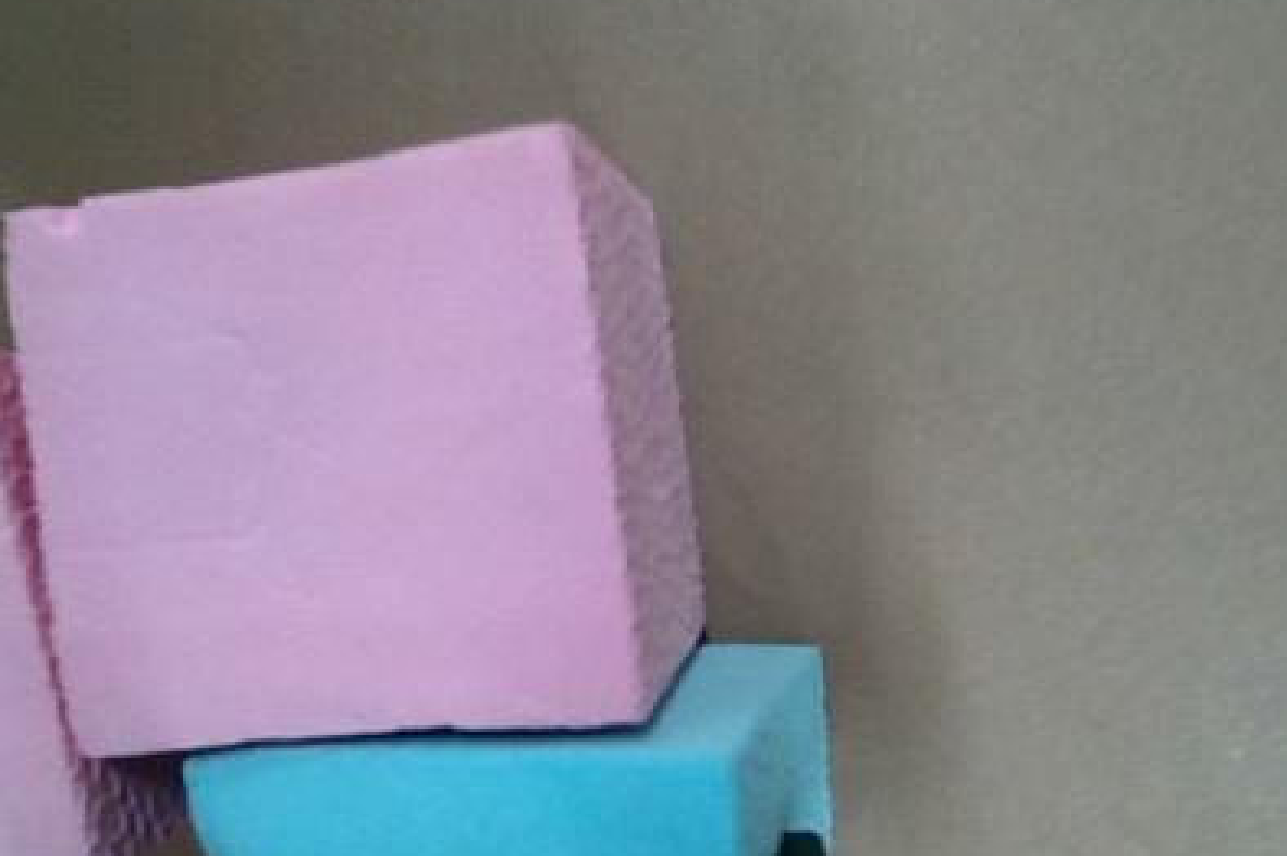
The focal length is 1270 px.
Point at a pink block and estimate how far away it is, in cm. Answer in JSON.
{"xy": [357, 406], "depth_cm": 12.4}
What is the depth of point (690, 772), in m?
0.118
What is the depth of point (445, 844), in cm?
12.2
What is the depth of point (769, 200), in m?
0.179
